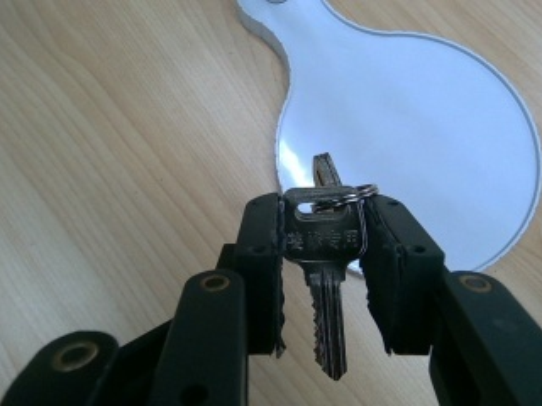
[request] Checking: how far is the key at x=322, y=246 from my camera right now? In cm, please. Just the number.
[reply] 8.8
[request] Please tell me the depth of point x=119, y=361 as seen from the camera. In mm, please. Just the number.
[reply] 59
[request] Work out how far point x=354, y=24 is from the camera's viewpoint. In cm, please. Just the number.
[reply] 24.5
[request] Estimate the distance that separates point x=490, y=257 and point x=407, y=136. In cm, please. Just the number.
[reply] 9.0
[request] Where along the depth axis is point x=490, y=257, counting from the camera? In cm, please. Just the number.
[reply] 21.3
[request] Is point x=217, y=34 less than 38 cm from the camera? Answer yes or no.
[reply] Yes
